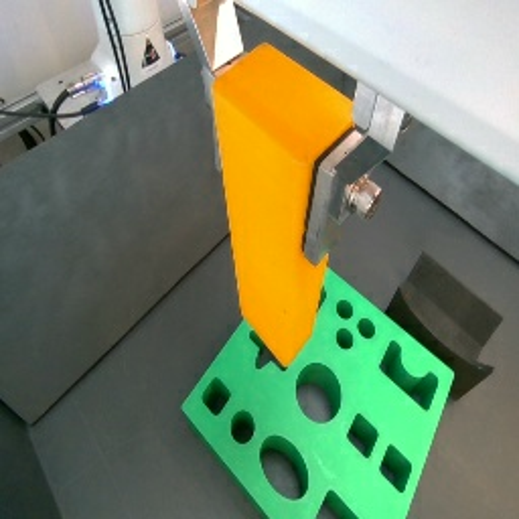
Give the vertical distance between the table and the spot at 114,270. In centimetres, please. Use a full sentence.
The spot at 114,270 is 5 centimeters above the table.
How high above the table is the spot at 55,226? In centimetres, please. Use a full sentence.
Measured up from the table, the spot at 55,226 is at 11 centimeters.
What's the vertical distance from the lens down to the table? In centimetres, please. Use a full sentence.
The camera is 41 centimeters above the table.
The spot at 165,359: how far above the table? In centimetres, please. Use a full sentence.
Measured up from the table, the spot at 165,359 is at 0 centimeters.
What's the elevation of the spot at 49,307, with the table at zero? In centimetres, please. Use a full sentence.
The spot at 49,307 is 7 centimeters above the table.
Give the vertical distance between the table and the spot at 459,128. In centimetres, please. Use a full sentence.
The spot at 459,128 is 37 centimeters above the table.
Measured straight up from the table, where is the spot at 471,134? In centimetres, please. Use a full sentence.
Relative to the table, the height of the spot at 471,134 is 37 centimeters.
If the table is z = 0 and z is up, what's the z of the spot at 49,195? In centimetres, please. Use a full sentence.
Relative to the table, the height of the spot at 49,195 is 13 centimeters.
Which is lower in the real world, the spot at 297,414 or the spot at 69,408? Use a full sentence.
Of the spot at 297,414 and the spot at 69,408, the spot at 69,408 is lower.
